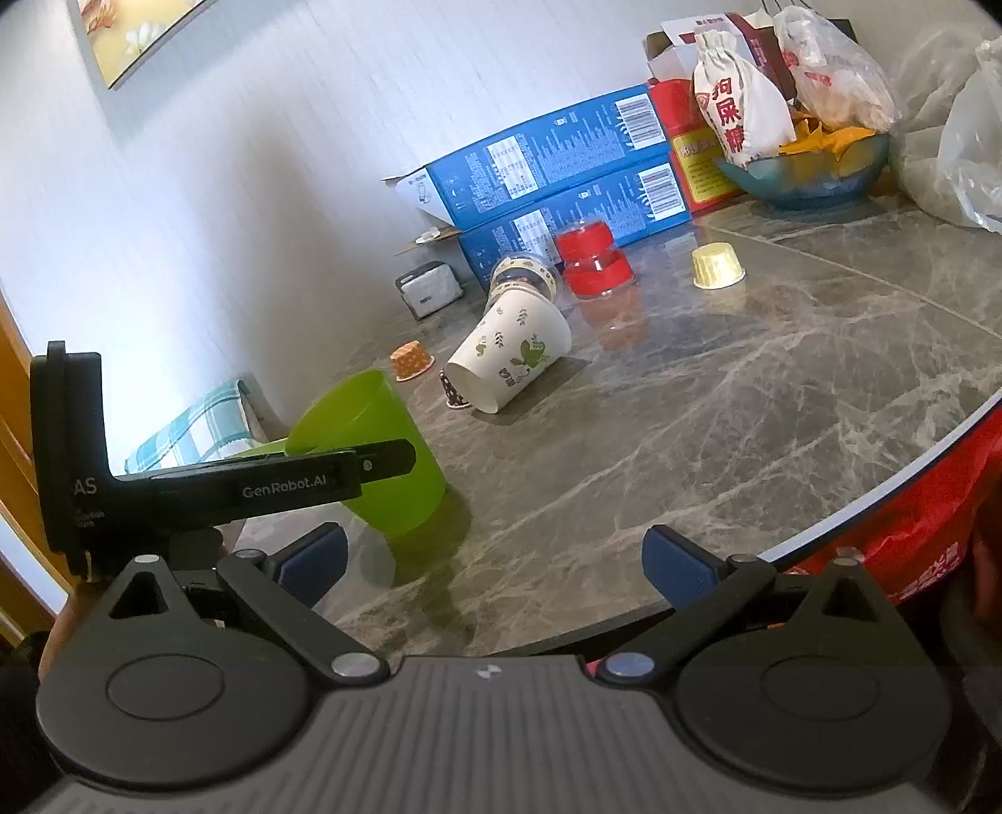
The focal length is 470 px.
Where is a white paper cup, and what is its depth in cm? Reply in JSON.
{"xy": [523, 332], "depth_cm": 34.0}
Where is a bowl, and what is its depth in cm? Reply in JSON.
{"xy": [815, 179], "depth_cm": 37.0}
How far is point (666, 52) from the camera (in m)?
0.61
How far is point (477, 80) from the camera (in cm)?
69.7
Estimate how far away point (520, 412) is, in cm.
34.5
